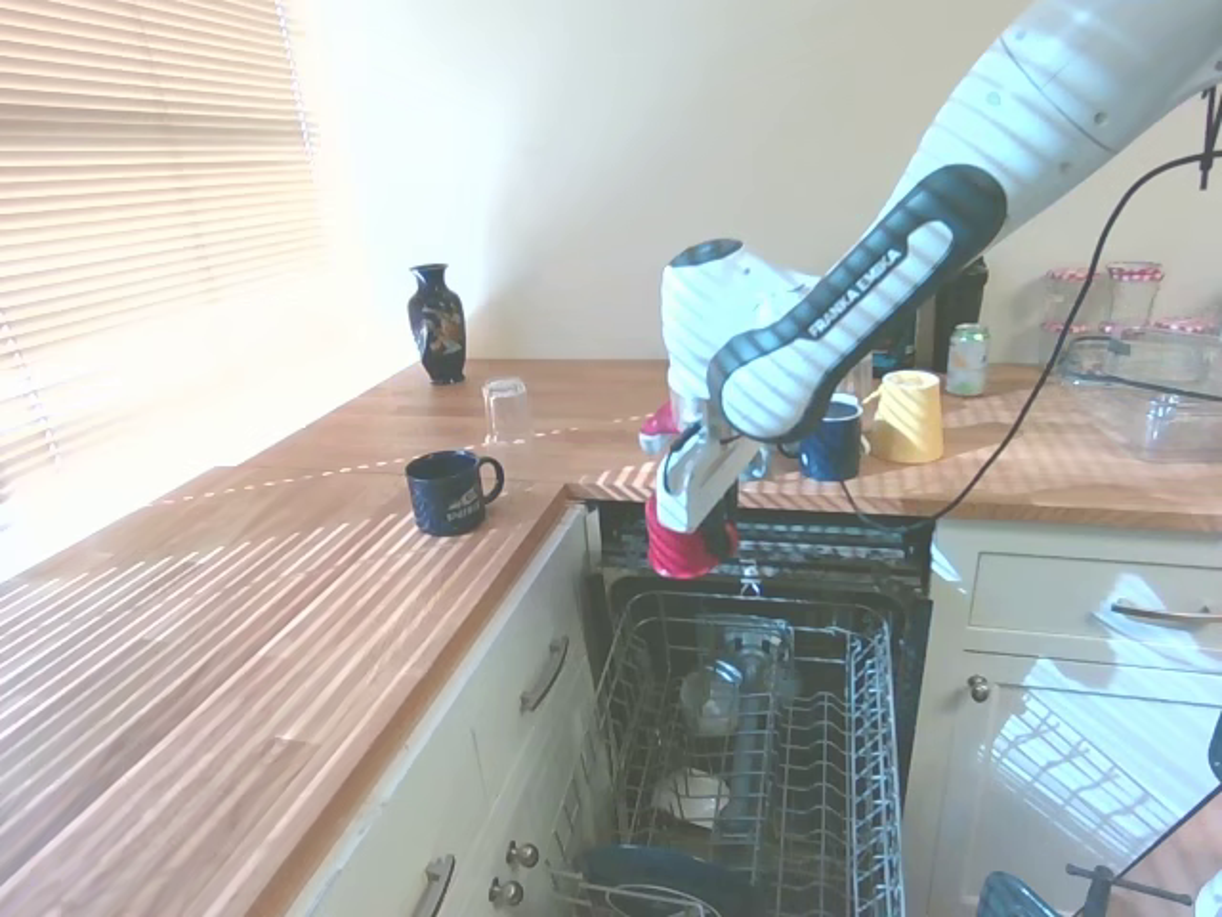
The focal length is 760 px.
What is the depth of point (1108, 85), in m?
0.448
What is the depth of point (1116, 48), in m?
0.438
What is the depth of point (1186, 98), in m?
0.449
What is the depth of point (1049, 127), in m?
0.468
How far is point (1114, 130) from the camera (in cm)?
46.8
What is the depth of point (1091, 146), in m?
0.474
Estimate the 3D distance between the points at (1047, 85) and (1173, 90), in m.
0.071
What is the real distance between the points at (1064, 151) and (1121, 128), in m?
0.034
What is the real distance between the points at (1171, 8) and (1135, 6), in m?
0.018
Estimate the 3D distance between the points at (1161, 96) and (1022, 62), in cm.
8.2
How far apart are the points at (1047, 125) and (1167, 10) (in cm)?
7.5
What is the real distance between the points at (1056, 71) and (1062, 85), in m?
0.009
